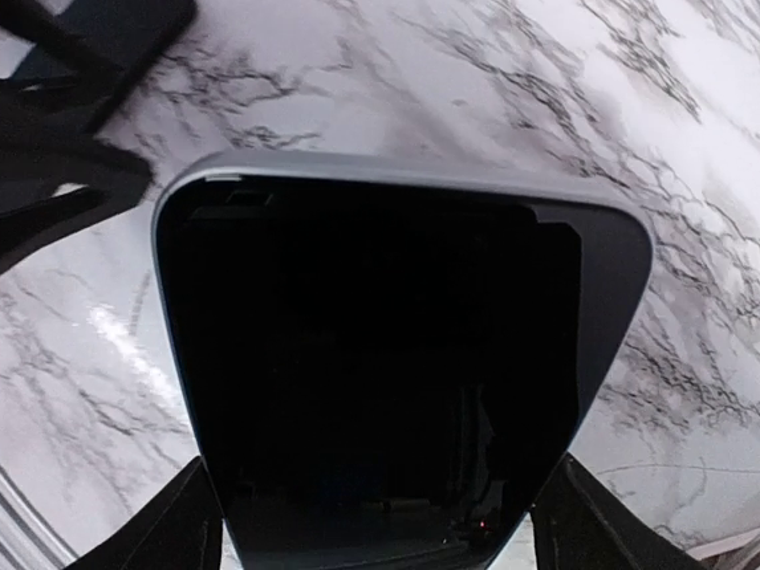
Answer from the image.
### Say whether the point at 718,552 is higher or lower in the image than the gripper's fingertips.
Lower.

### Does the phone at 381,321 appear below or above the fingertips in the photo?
Above.

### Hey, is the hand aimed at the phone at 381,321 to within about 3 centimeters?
No.

